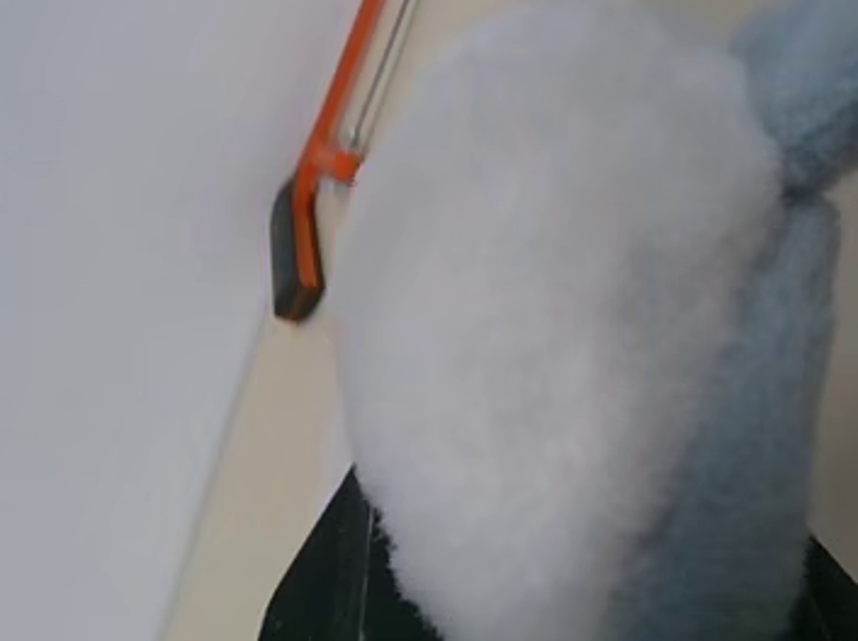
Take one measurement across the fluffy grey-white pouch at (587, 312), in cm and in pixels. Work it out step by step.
Real size ≈ 3.9 cm
Endpoints: (349, 214), (814, 406)
Size in pixels = √((814 − 349)² + (406 − 214)²) = 503 px
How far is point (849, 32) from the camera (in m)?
0.063
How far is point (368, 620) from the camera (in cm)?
6.2
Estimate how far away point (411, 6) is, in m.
0.517
